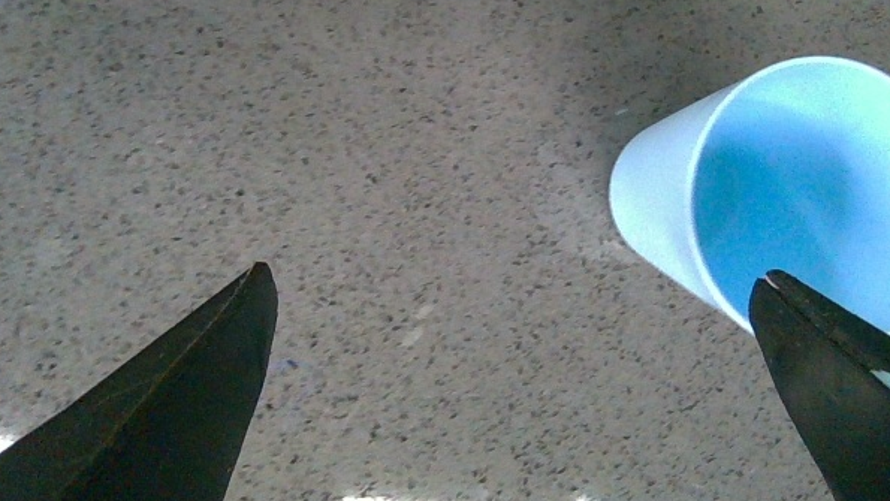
Am I to the right of the cup @ column 793, row 190, meaning I should slide left? True or false?
false

Robot, how far forward along the gripper's pointing direction is the cup @ column 793, row 190 from your fingertips? A rough figure will do.
96 mm

